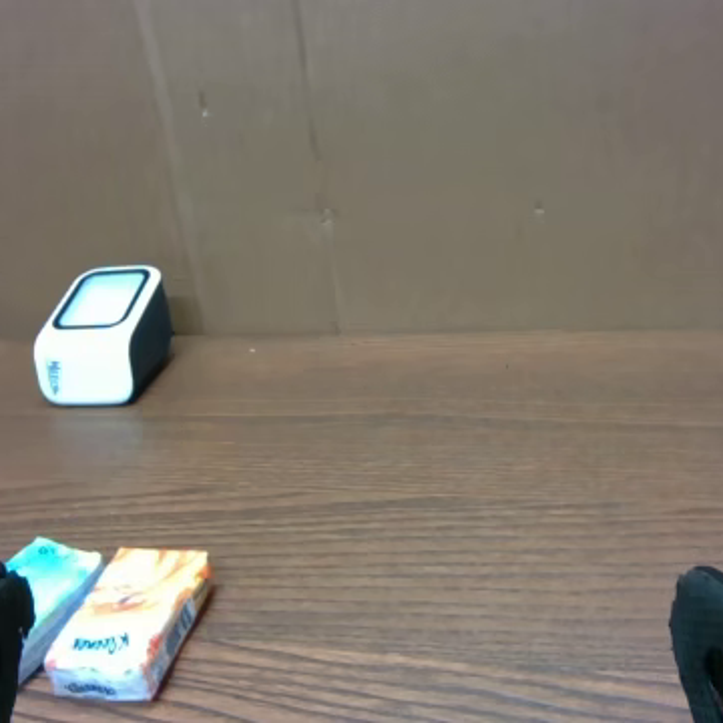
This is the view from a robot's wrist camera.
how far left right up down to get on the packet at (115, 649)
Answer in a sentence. Before approaching the packet at (115, 649), the arm must first move 11.1 cm to the left and 16.7 cm down.
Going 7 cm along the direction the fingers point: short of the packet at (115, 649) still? Yes
